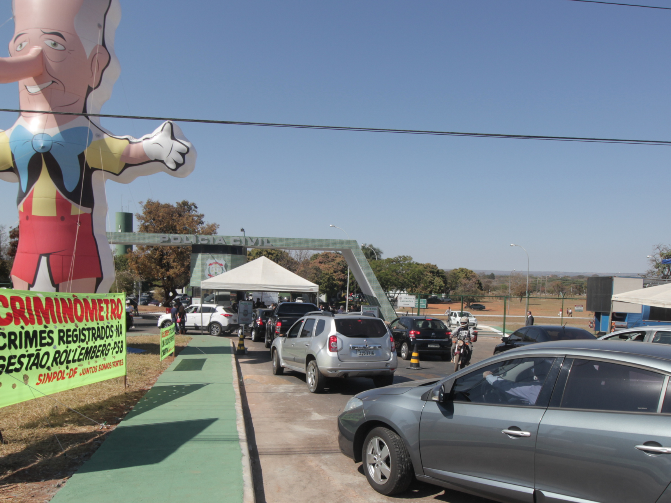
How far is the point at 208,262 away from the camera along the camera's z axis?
121 ft

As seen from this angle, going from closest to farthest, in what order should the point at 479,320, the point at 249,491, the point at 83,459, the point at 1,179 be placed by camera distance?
1. the point at 249,491
2. the point at 83,459
3. the point at 1,179
4. the point at 479,320

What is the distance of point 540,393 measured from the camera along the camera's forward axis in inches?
171

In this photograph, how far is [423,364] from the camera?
16827 mm

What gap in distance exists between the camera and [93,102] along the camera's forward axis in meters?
12.6

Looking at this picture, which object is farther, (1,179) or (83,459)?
(1,179)

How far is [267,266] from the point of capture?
21.0 m

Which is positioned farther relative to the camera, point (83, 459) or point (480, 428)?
point (83, 459)

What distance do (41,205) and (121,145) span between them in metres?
2.26

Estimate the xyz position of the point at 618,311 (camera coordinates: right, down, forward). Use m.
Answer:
(13.77, 3.01, 27.49)

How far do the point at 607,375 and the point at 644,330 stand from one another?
27.8 ft

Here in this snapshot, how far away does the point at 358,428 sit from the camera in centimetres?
557

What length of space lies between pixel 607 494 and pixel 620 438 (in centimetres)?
41

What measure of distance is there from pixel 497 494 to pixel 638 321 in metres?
23.9

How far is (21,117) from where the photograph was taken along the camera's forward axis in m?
12.3

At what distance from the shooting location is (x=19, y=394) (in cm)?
624

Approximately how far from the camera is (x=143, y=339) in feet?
68.5

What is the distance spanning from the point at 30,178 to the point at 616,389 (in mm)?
12015

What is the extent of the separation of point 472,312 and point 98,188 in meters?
48.3

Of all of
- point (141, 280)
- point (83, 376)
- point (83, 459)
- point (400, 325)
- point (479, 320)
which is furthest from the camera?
point (141, 280)

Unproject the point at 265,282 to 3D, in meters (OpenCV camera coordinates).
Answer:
(-2.50, 1.16, 19.86)

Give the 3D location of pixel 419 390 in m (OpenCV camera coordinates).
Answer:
(0.81, 1.35, 5.33)

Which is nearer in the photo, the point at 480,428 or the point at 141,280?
the point at 480,428
